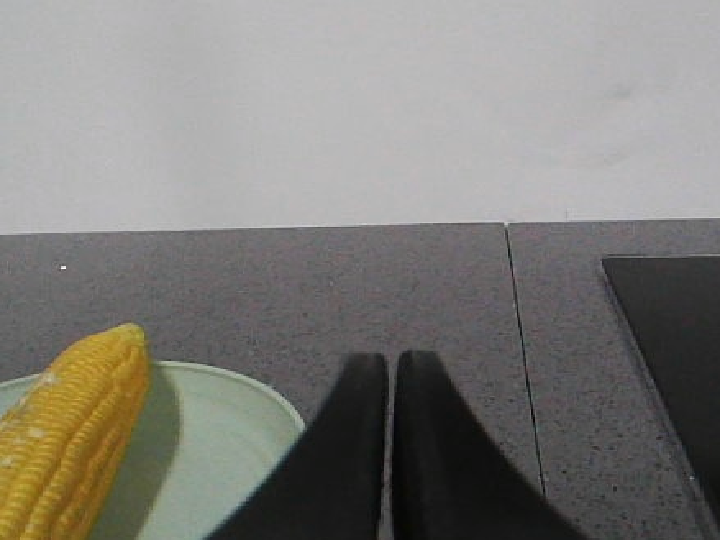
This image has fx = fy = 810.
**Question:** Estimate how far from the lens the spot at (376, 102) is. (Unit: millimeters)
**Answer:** It's roughly 631 millimeters from the lens.

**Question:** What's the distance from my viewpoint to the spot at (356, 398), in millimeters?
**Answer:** I'd estimate 101 millimeters.

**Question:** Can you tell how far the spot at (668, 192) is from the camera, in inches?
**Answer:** About 25.0 inches from the camera.

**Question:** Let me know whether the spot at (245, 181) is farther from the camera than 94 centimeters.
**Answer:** no

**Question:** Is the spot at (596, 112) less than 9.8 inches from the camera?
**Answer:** no

